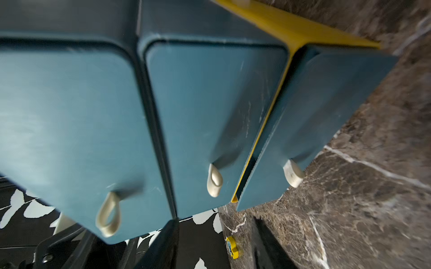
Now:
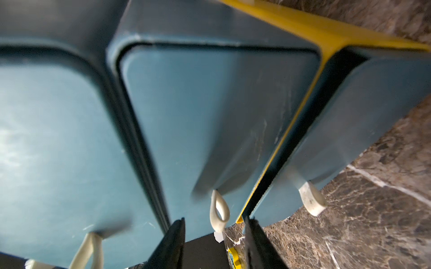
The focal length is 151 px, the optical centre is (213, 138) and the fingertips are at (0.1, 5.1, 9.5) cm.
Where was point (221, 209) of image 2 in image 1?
[216, 178]
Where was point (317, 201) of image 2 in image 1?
[296, 174]
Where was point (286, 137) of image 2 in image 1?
[268, 118]
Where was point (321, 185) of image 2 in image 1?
[304, 165]
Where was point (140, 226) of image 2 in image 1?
[150, 191]
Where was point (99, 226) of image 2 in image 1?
[119, 185]
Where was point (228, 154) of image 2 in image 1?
[221, 128]
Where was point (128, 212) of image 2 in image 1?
[142, 174]
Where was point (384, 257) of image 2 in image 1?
[353, 222]
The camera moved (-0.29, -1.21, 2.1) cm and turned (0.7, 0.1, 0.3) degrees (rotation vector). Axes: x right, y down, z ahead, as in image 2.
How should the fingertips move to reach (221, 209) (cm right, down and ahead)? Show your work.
Same point in image 1: (216, 178)
Lens distortion: small
Without the rotation = (216, 178) rotated by (-0.7, -0.1, -0.3) degrees = (216, 180)
Disparity in y = 180 - 209 = -29 px
Pixels from centre = 180 - 138 = 42 px
Depth = (focal length · move down - pixels from centre · move ahead) / disparity = (151 · (-1.21) - 42 · 2.1) / (-29) = (-182.71 - 88.2) / (-29) = -270.91 / (-29) = 9.3 cm
Right of the camera ≈ 0.5 cm
Down from the camera ≈ 4.1 cm
Offset = (right, down, depth) - fingertips = (0.5, 4.1, 9.3) - (0.1, 5.1, 9.5) = (0.4, -1.0, -0.2) cm
If I closed now, would that point be between the fingertips? yes
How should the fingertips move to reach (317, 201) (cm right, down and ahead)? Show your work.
Same point in image 1: (296, 174)
Lens distortion: small
Without the rotation = (296, 174) rotated by (-0.7, -0.1, -0.3) degrees = (296, 175)
Disparity in y = 175 - 201 = -26 px
Pixels from centre = 175 - 138 = 37 px
Depth = (focal length · move down - pixels from centre · move ahead) / disparity = (151 · (-1.21) - 37 · 2.1) / (-26) = (-182.71 - 77.7) / (-26) = -260.41 / (-26) = 10.0 cm
Right of the camera ≈ 6.9 cm
Down from the camera ≈ 3.9 cm
Offset = (right, down, depth) - fingertips = (6.9, 3.9, 10.0) - (0.1, 5.1, 9.5) = (6.8, -1.2, 0.5) cm
If I closed now, would that point be between the fingertips? no
